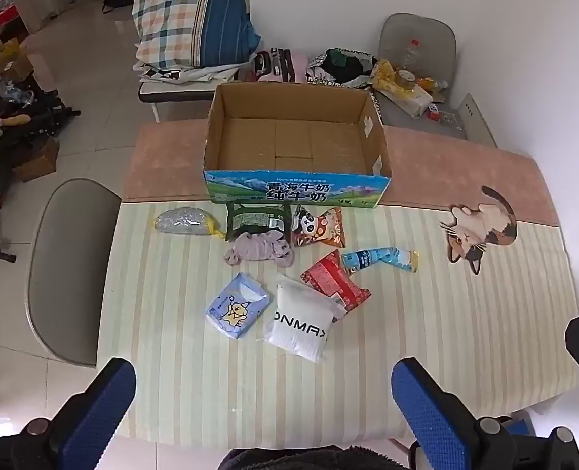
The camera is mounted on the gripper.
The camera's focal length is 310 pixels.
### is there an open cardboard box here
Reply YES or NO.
YES

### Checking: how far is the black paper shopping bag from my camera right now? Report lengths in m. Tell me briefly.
The camera can't see the black paper shopping bag from here.

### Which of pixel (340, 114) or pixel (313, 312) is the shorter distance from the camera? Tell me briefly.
Pixel (313, 312), it seems.

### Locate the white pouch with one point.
(302, 324)

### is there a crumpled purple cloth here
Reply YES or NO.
YES

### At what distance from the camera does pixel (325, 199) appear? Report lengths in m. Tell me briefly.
Looks like 0.545 m.

